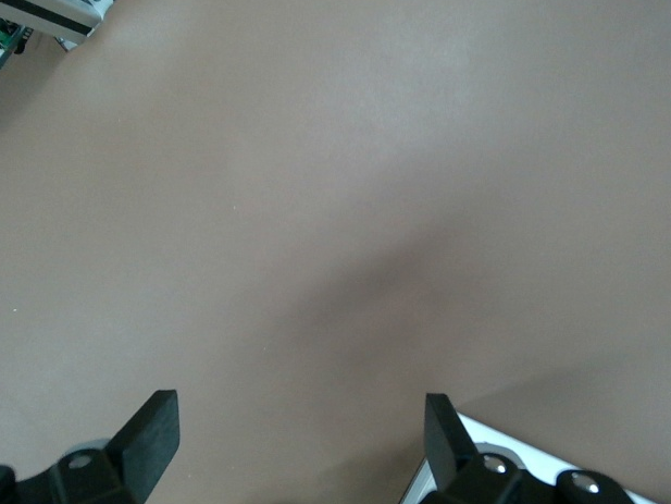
[request] For my depth test, please say which of pixel (x=117, y=294) and pixel (x=476, y=101) is the farther object. Tell me briefly.
[reply] Pixel (x=117, y=294) sits farther back.
[request] Does the camera see pixel (x=97, y=340) at a greater distance than pixel (x=213, y=168)? Yes or no?
[reply] Yes.
[request] Which sits closer to the camera, pixel (x=169, y=9) or pixel (x=326, y=463), in this frame? Tell me briefly.
[reply] That would be pixel (x=169, y=9).
[request] How far off is pixel (x=45, y=377) from whoever took this picture? I need it in inches. No need to be exact. Tell me briefly.
[reply] Maybe 21in.
